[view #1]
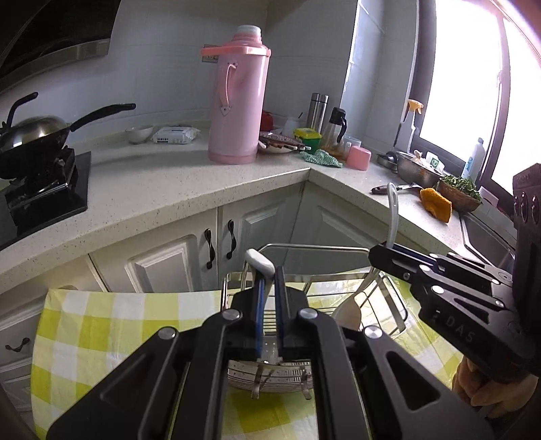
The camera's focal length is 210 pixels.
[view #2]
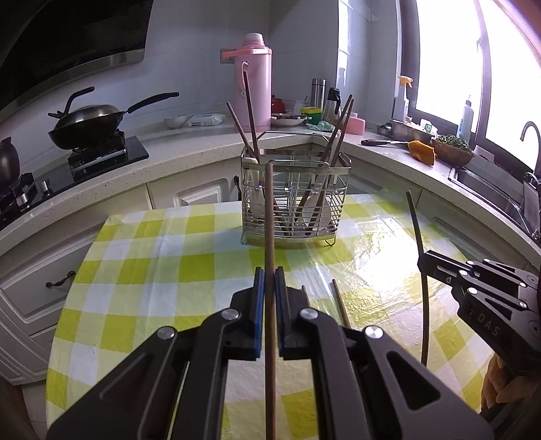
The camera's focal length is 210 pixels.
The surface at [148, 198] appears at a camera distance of 47.7 cm.
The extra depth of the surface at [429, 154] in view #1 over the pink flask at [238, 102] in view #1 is 30.7 cm.
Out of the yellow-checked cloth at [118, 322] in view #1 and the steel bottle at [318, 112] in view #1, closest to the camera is the yellow-checked cloth.
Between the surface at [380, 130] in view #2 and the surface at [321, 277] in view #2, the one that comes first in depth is the surface at [321, 277] in view #2.
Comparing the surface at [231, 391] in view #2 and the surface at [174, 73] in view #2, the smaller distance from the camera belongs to the surface at [231, 391] in view #2.
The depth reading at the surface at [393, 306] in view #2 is 24.8 cm.
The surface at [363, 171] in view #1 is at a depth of 66.9 cm.
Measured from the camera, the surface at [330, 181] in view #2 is 28.6 cm away.
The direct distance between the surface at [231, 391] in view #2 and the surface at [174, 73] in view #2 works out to 117.5 cm.
